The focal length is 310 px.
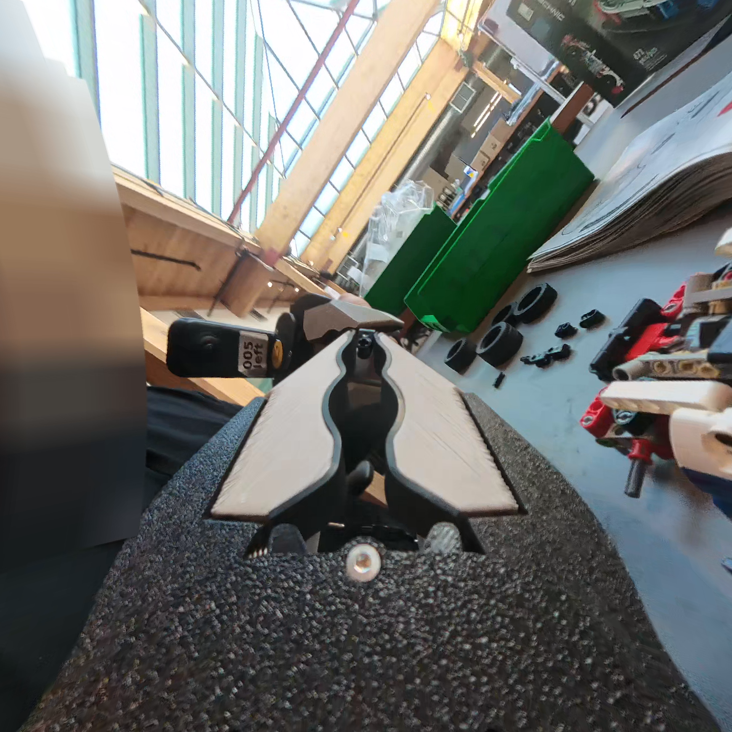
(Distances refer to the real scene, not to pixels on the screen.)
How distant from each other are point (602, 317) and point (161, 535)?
0.889ft

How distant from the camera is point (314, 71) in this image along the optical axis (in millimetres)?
4855

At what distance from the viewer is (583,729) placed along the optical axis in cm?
3.6

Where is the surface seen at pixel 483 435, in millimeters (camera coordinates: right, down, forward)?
(31, 18, 82)

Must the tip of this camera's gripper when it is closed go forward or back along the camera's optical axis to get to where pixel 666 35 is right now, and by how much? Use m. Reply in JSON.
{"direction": "forward", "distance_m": 0.281}

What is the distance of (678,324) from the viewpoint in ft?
0.43

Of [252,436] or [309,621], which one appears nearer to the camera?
[309,621]

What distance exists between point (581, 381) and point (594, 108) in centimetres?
368.1

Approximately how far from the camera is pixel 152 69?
3670 mm

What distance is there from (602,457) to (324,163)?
5.89 meters

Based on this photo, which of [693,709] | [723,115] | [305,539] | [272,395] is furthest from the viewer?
[723,115]

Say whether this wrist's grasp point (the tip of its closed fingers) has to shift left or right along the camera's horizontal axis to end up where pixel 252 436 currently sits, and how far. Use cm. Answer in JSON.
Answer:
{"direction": "left", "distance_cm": 2.9}

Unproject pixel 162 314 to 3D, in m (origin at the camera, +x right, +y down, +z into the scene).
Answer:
(-2.493, -0.634, 3.771)

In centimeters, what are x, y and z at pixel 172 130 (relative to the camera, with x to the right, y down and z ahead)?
(-258.7, -314.9, 411.4)

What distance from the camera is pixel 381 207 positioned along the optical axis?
782 millimetres

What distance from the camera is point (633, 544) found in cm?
11.9

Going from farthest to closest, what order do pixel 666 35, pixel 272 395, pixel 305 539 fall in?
1. pixel 666 35
2. pixel 272 395
3. pixel 305 539

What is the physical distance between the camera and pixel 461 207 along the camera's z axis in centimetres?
396.6

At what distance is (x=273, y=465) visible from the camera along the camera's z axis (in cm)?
7.3

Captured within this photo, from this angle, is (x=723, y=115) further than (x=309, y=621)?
Yes

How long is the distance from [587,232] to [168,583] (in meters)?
0.35

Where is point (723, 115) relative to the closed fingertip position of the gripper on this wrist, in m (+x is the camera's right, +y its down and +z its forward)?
(0.203, -0.128, 0.021)

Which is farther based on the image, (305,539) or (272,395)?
(272,395)

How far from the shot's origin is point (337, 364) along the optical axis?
4.35 inches

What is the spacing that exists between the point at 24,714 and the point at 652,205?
437 mm

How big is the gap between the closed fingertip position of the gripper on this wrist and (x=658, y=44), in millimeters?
694

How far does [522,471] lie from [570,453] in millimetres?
129
